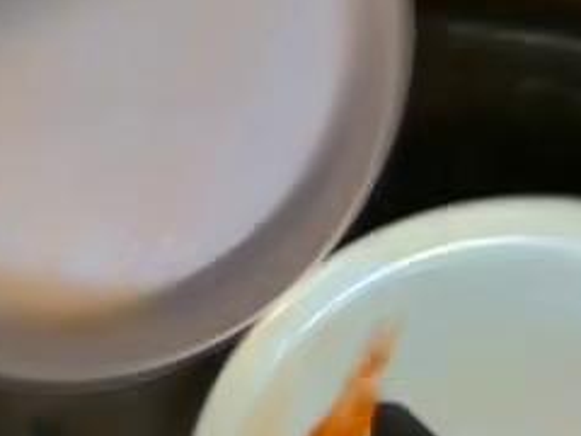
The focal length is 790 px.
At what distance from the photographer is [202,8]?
0.229 meters

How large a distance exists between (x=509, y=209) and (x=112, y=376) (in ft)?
0.410

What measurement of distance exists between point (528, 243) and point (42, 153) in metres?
0.145

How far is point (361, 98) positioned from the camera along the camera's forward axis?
0.761 ft

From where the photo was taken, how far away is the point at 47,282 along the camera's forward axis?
24.1 centimetres

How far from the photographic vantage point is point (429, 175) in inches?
9.62

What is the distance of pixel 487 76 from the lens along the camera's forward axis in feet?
0.803

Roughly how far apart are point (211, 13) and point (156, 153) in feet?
0.150

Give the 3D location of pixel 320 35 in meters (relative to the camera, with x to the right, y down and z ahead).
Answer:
(0.008, -0.054, 0.230)

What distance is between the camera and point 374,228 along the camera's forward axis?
243mm

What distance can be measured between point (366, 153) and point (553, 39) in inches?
2.76

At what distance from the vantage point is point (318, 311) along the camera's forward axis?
227 millimetres

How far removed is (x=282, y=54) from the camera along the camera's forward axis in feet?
0.756

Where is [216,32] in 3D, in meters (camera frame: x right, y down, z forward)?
(-0.022, -0.055, 0.230)

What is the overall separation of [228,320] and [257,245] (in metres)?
0.024

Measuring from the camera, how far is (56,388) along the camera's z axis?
242 millimetres

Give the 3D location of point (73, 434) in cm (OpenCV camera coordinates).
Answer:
(-6.8, 6.7, 24.3)

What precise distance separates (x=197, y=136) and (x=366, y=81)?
0.174ft
